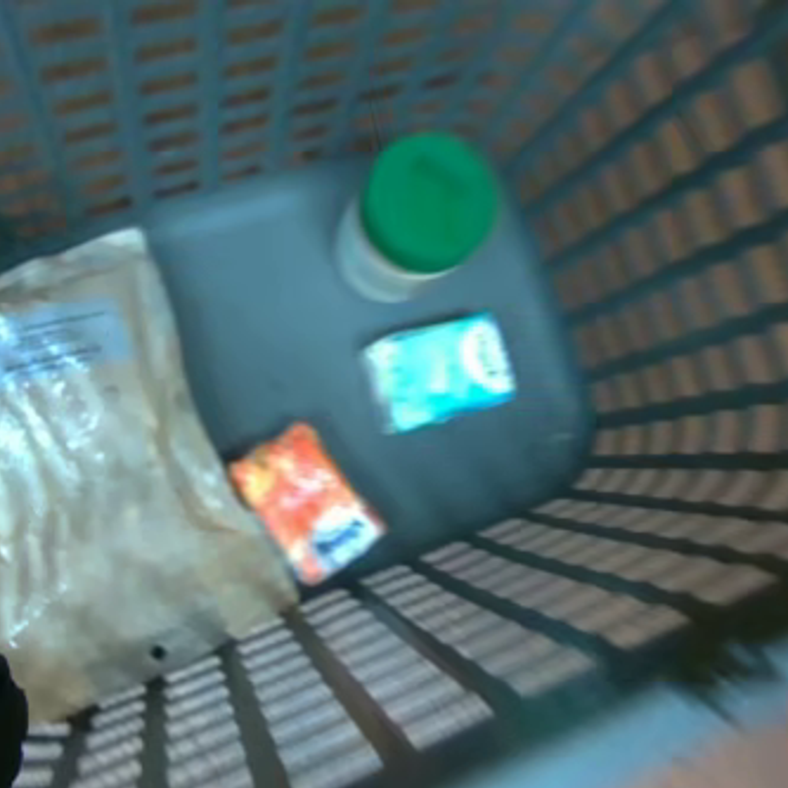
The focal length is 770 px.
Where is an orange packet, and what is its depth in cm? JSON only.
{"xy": [325, 528], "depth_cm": 40.7}
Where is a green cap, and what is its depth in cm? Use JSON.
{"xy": [429, 202], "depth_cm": 37.9}
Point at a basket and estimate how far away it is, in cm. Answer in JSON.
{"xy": [782, 474], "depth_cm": 32.8}
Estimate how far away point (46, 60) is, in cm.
27.8
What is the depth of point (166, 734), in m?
0.291
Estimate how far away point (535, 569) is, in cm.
34.4
